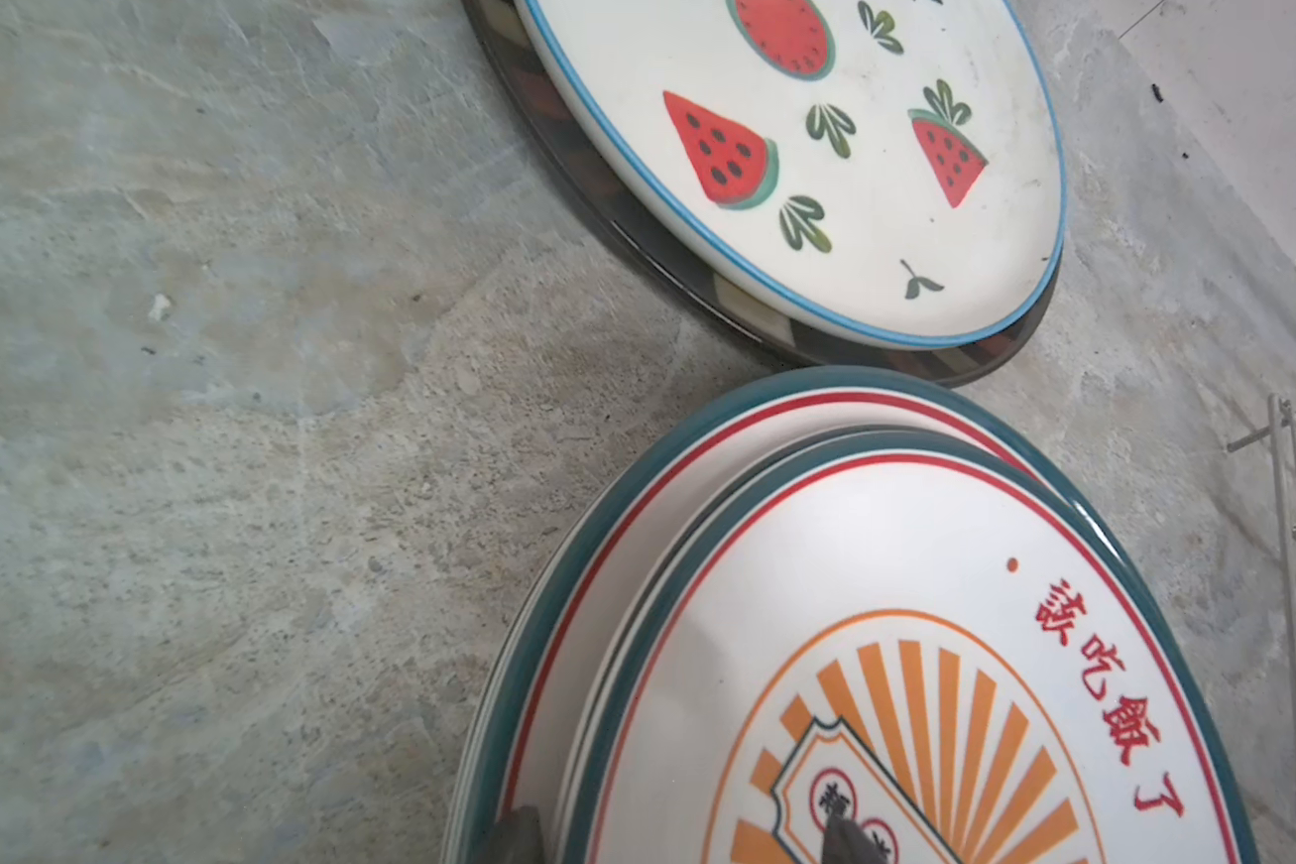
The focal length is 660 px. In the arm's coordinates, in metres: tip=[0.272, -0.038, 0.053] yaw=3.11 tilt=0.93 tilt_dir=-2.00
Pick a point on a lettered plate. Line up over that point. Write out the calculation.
Lettered plate: at (596, 576)
Where the gripper would land: (641, 839)
Error right in the image ≈ -0.009 m
Error up in the image ≈ 0.038 m
Image right, in the arm's axes = (cos(yaw), sin(yaw)) = (cos(3.11), sin(3.11)) = (-1.000, 0.032)
Image up, in the arm's axes = (-sin(yaw), cos(yaw)) = (-0.032, -1.000)
Move = error right · image right + error up · image up = -0.009 · (-1.000, 0.032) + 0.038 · (-0.032, -1.000) = (0.008, -0.038) m
Target = tip + move = (0.272, -0.038) + (0.008, -0.038) = (0.280, -0.076) m
Distance to move = √(0.008² + (-0.038)²) = 0.039 m
Lined up before the move (within 0.02 m)? 0.039 ≥ 0.02, so no
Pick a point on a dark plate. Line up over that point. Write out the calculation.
Dark plate: at (603, 199)
Where the gripper would land: (641, 839)
Error right in the image ≈ -0.009 m
Error up in the image ≈ 0.118 m
Image right, in the arm's axes = (cos(yaw), sin(yaw)) = (cos(3.11), sin(3.11)) = (-1.000, 0.032)
Image up, in the arm's axes = (-sin(yaw), cos(yaw)) = (-0.032, -1.000)
Move = error right · image right + error up · image up = -0.009 · (-1.000, 0.032) + 0.118 · (-0.032, -1.000) = (0.005, -0.118) m
Target = tip + move = (0.272, -0.038) + (0.005, -0.118) = (0.277, -0.156) m
Distance to move = √(0.005² + (-0.118)²) = 0.118 m
Lined up before the move (within 0.02 m)? 0.118 ≥ 0.02, so no
